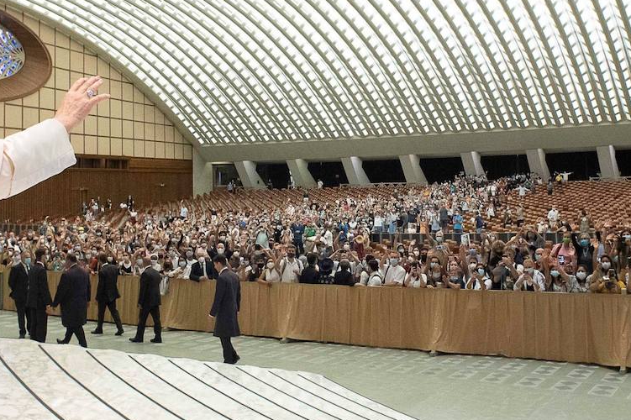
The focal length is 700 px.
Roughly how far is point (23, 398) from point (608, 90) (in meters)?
30.8

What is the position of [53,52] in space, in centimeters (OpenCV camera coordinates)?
(-1367, -821, 3541)

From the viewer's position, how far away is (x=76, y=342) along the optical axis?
39.1 feet

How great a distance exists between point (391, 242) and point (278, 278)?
6.44 meters

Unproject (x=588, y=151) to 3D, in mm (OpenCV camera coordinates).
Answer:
(15194, -3304, 40092)

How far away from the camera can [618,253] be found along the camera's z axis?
14084 millimetres

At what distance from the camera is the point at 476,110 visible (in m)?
35.1

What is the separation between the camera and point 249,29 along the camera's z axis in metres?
31.7

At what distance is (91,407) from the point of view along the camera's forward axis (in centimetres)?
492

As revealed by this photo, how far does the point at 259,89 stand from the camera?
37639 millimetres

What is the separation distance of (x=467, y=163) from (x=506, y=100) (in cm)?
641

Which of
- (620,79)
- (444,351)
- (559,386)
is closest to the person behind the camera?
(559,386)

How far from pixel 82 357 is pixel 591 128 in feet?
109

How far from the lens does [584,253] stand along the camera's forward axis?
14540 mm

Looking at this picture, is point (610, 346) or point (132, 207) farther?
point (132, 207)

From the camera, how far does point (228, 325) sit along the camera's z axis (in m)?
9.95

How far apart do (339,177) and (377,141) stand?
694 cm

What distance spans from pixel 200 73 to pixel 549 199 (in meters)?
19.4

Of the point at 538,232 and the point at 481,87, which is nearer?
the point at 538,232

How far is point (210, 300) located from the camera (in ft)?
43.5

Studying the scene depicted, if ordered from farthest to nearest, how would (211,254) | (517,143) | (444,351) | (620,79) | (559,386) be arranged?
(517,143), (620,79), (211,254), (444,351), (559,386)

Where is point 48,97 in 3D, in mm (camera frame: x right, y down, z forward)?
(-13745, -5807, 35019)

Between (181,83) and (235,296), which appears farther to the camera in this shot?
(181,83)
